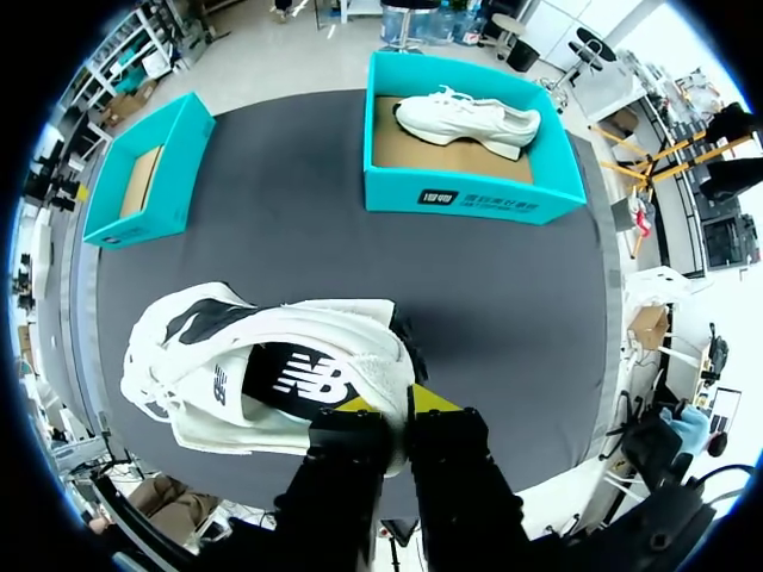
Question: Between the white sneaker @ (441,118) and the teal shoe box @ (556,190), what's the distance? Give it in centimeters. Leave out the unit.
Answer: 26.1

